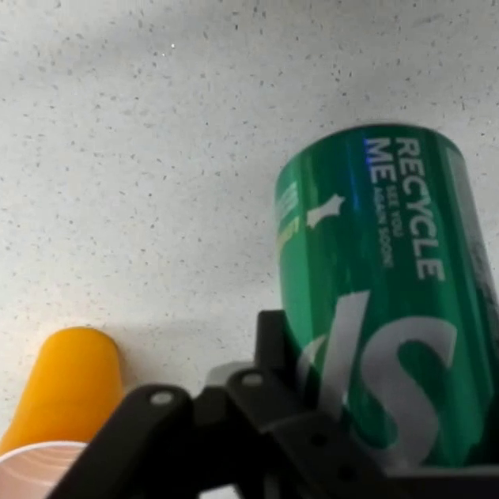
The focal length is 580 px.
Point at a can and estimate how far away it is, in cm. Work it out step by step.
Pixel: (383, 228)
Edge pixels: (287, 327), (493, 281)
Size in the image = sqrt((493 - 287)**2 + (327 - 281)**2) = 211 px
Physical size ~ 5.2 cm
Depth = focal length * physical size / size in the image = 580 * 5.2 / 211 = 14.3 cm
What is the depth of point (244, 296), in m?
0.43
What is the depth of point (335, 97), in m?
0.36
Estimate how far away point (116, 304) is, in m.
0.42
